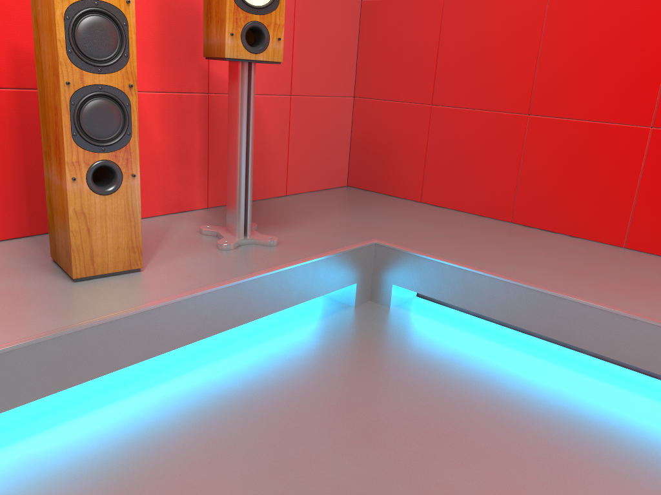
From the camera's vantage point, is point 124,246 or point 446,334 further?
point 446,334

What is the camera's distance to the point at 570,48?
2.40 meters

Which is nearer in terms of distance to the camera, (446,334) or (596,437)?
(596,437)

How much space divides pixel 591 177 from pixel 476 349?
1.01 metres

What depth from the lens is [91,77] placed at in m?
1.51

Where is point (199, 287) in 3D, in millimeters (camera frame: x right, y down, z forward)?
(-378, 117, 1656)

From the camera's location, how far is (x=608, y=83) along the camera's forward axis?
233cm

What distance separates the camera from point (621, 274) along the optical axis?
2056mm

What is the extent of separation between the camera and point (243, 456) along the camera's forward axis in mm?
1337

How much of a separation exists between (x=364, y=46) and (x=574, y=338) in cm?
195

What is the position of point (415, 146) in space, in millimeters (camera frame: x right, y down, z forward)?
(440, -524, 2969)

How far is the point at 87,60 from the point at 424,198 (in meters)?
1.89

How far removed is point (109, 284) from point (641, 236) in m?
2.04

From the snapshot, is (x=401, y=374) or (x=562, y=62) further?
(x=562, y=62)

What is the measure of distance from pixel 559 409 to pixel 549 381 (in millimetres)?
157

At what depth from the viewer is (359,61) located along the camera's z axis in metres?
3.10

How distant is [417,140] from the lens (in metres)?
2.95

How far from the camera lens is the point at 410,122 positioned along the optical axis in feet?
9.73

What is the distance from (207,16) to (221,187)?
2.75 ft

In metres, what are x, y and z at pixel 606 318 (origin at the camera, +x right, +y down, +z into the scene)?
(0.83, 0.21, 1.72)

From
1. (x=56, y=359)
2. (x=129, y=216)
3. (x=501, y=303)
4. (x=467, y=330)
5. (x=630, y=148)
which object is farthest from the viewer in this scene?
(x=630, y=148)

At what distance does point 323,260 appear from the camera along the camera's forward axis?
202 cm

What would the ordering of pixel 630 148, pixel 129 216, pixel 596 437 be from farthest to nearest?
pixel 630 148 → pixel 129 216 → pixel 596 437
